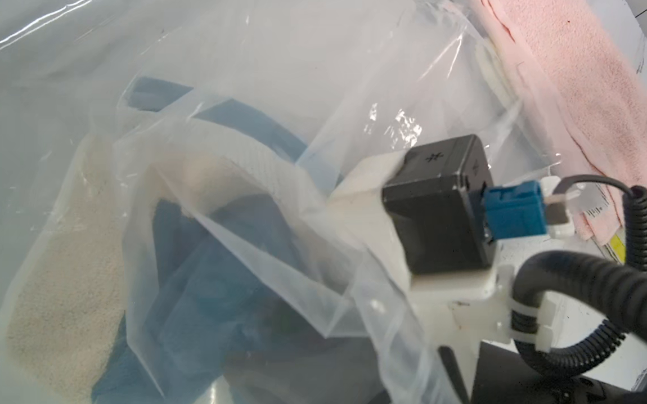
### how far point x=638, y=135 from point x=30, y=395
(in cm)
I'd say 54.7 cm.

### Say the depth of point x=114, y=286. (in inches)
Approximately 10.5 in.

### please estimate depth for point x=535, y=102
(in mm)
About 335 mm from the camera.

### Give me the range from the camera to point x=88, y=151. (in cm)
I'd estimate 27.3 cm.

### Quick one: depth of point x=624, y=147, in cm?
It's 36.0 cm away.

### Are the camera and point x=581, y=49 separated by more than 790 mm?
No

